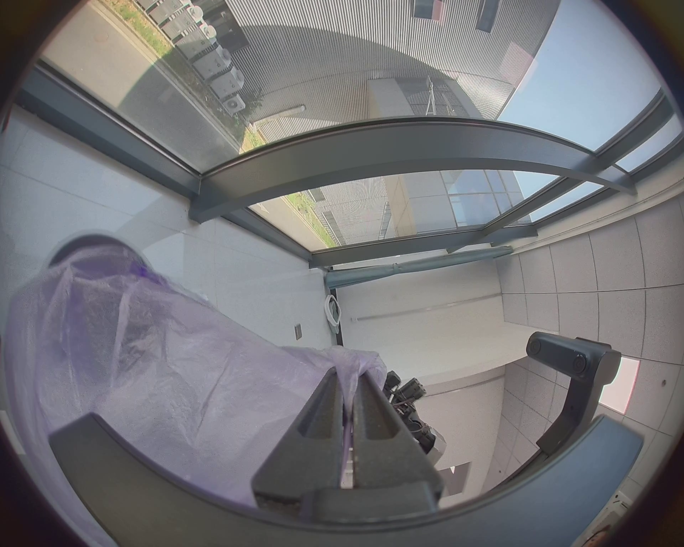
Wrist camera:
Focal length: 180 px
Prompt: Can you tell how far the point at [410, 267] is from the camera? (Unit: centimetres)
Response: 256.6 centimetres from the camera.

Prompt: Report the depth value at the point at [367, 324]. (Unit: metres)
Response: 2.945 metres.

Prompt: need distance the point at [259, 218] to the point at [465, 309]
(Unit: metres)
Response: About 3.205 metres.

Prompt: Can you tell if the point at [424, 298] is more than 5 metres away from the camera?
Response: no

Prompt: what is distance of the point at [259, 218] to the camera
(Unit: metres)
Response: Maybe 0.989 metres.

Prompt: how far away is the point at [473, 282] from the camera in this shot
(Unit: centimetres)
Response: About 271.8 centimetres from the camera.

